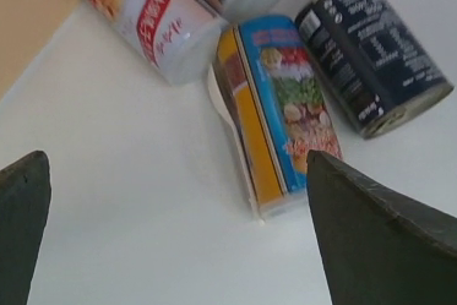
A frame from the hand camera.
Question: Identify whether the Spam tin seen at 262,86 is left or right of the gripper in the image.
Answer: Right

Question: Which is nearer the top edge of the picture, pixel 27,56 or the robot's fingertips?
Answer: Pixel 27,56

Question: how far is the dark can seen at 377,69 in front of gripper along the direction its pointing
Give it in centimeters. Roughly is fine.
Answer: Approximately 15 centimeters

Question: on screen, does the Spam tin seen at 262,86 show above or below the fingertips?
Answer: Above

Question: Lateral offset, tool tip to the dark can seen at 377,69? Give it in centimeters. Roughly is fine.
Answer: Right by 14 centimeters

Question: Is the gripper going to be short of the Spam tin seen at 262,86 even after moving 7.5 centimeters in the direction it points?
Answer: Yes

